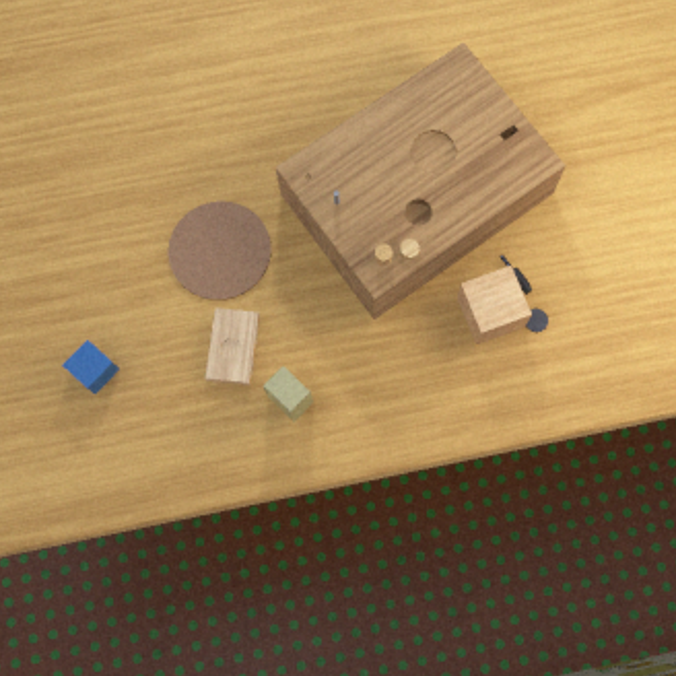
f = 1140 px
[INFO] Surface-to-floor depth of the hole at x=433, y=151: 0.005 m
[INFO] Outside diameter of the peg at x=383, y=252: 0.015 m
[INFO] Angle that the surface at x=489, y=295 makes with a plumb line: 90 degrees
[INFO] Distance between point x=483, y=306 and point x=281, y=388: 0.193 m
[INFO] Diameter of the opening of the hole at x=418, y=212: 0.025 m
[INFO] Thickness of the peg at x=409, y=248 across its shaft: 0.017 m
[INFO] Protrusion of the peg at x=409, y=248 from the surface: 0.007 m
